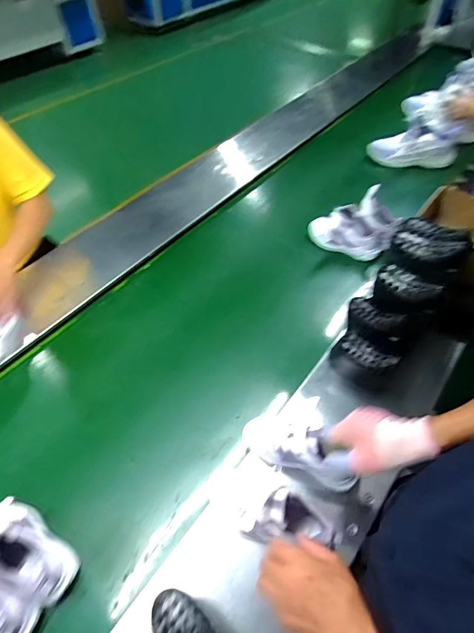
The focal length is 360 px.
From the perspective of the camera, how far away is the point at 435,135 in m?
1.224

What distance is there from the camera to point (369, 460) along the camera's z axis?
0.475 metres

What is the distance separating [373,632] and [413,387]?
0.468 m

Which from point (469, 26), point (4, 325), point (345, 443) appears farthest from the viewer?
point (469, 26)

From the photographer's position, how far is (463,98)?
1291mm

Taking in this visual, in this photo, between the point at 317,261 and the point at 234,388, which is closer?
the point at 317,261

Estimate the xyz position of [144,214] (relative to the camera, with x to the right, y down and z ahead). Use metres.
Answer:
(-0.290, -0.320, 1.137)

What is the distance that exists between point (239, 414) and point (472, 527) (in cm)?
97.1

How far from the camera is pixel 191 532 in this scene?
2.018ft

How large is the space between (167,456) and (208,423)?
0.531ft

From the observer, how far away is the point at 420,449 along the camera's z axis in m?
0.454

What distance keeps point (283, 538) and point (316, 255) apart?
760mm

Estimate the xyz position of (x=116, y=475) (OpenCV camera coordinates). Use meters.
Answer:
(-0.363, 0.480, 1.095)

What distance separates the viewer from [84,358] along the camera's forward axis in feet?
3.378

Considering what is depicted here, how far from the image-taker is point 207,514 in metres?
0.624

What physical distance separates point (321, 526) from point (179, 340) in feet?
2.344

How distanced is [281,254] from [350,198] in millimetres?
583

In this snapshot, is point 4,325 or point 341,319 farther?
point 341,319

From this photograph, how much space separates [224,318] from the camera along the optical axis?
1.173m

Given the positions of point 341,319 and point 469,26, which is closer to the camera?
point 341,319

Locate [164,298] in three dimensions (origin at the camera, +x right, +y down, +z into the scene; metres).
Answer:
(-0.223, -0.057, 1.118)

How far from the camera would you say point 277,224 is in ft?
5.000

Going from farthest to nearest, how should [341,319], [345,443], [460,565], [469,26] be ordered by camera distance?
1. [469,26]
2. [341,319]
3. [345,443]
4. [460,565]
